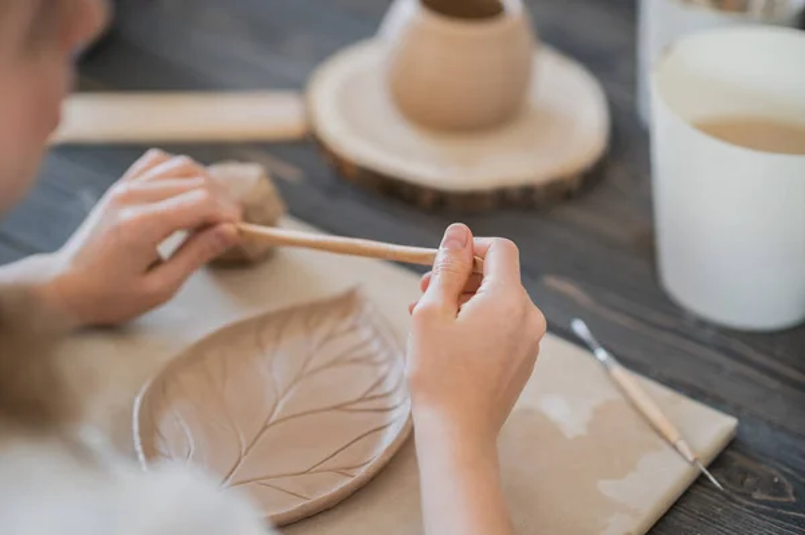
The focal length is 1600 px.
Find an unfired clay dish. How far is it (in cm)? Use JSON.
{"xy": [282, 405], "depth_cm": 89.9}
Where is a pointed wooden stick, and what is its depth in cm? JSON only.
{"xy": [348, 247], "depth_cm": 91.0}
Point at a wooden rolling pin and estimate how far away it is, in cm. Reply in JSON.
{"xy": [181, 118], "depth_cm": 117.3}
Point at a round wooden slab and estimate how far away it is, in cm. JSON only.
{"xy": [468, 156], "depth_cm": 112.1}
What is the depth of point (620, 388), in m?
0.931
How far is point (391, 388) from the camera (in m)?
0.909
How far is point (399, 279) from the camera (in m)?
1.006
